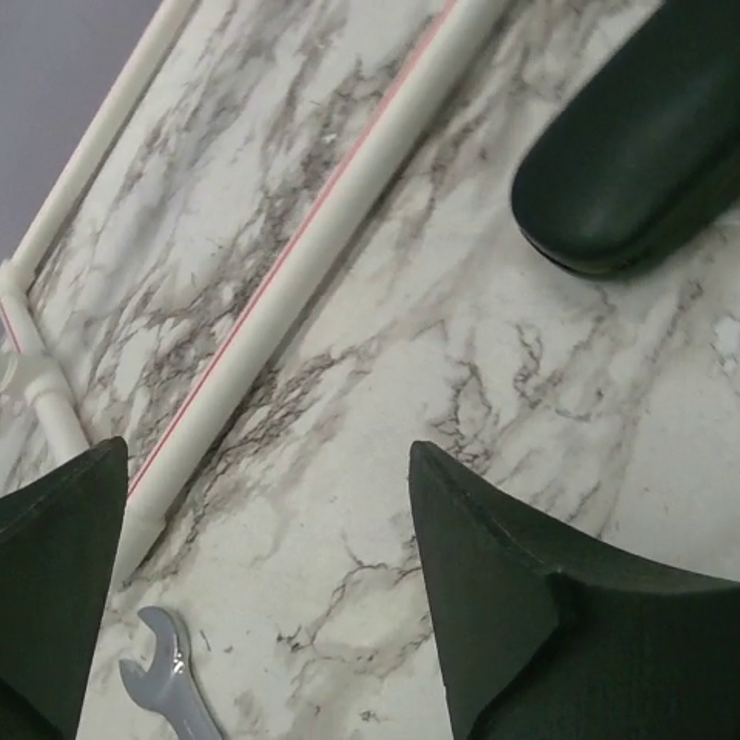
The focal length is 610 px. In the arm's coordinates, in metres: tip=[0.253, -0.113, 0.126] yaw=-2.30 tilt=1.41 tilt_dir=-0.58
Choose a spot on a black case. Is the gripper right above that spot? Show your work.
Black case: pixel (671, 131)
Spot straight below the gripper: (475, 533)
Gap right in the picture ≈ 0.101 m
Gap up in the picture ≈ 0.104 m
Picture right, in the arm's axes = (cos(yaw), sin(yaw)) = (cos(-2.30), sin(-2.30)) = (-0.666, -0.746)
Picture up, in the arm's axes = (-sin(yaw), cos(yaw)) = (0.746, -0.666)
Move = gap right · picture right + gap up · picture up = 0.101 · (-0.666, -0.746) + 0.104 · (0.746, -0.666) = (0.010, -0.145) m
New position = tip + move = (0.253, -0.113) + (0.010, -0.145) = (0.263, -0.258) m
Length of the move = √(0.010² + (-0.145)²) = 0.145 m
Lined up (within 0.02 m)? 0.145 ≥ 0.02, so no
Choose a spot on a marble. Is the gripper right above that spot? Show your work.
Marble: pixel (620, 404)
Spot straight below the gripper: (475, 533)
Gap right in the picture ≈ 0.060 m
Gap up in the picture ≈ 0.035 m
Picture right, in the arm's axes = (cos(yaw), sin(yaw)) = (cos(-2.30), sin(-2.30)) = (-0.666, -0.746)
Picture up, in the arm's axes = (-sin(yaw), cos(yaw)) = (0.746, -0.666)
Move = gap right · picture right + gap up · picture up = 0.060 · (-0.666, -0.746) + 0.035 · (0.746, -0.666) = (-0.014, -0.068) m
New position = tip + move = (0.253, -0.113) + (-0.014, -0.068) = (0.239, -0.181) m
Length of the move = √((-0.014)² + (-0.068)²) = 0.069 m
Lined up (within 0.02 m)? 0.069 ≥ 0.02, so no
